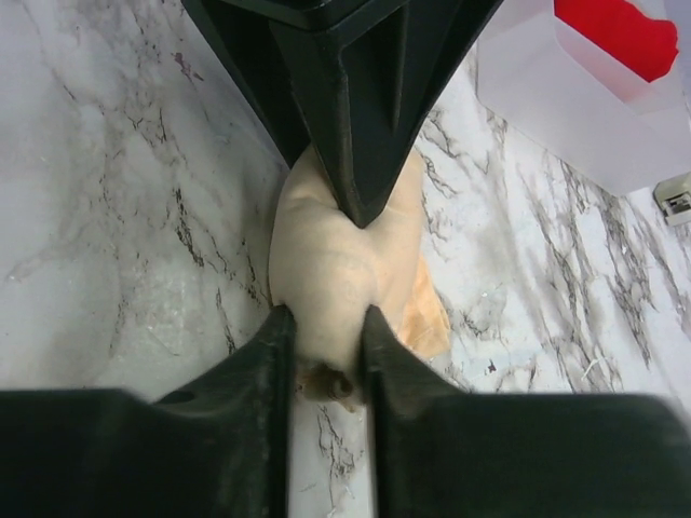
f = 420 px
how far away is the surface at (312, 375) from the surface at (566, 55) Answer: Somewhere around 227 millimeters.
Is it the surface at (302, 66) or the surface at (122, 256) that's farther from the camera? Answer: The surface at (122, 256) is the farther one.
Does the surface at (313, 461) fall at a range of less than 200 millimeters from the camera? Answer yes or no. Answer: yes
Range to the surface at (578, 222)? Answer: That's 306 millimeters.
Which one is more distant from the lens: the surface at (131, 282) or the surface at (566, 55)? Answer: The more distant is the surface at (566, 55).
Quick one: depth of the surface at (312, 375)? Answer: 136 millimeters.
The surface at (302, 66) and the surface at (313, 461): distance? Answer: 134 millimeters or so.
